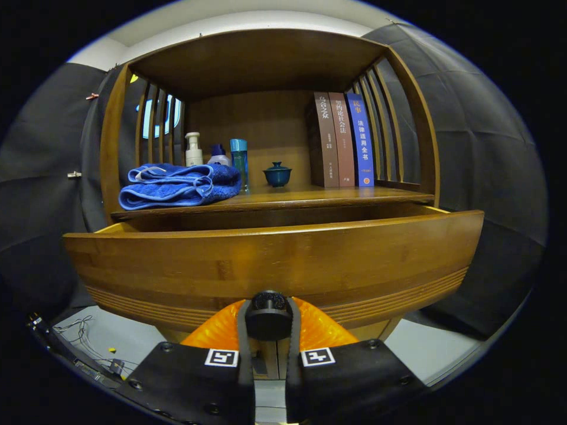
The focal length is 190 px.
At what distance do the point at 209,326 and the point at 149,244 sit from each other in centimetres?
9.3

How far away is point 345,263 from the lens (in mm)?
142

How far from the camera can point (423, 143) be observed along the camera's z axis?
0.239m

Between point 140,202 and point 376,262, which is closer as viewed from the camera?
point 376,262

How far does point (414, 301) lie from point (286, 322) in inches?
6.00

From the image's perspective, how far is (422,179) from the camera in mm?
264

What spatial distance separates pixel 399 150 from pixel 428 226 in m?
0.257

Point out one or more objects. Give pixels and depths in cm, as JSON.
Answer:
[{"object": "white pump bottle", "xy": [194, 150], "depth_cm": 41.8}, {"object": "smaller blue-capped bottle", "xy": [218, 156], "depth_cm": 44.2}, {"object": "countertop", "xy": [302, 198], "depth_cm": 26.0}, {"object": "round black knob", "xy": [268, 315], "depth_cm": 10.3}]

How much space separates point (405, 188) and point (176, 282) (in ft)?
1.297

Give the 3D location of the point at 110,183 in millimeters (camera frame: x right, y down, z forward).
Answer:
(-284, -61, 221)

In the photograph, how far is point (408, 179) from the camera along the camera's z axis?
796 mm

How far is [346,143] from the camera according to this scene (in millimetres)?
395

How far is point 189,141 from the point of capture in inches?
16.24

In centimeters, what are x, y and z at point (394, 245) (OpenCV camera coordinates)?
(9.4, 3.1, 14.3)

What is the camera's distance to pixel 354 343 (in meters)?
0.063

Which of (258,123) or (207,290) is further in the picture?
(258,123)

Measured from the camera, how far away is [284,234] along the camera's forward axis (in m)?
0.135

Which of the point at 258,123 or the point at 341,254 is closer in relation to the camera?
the point at 341,254
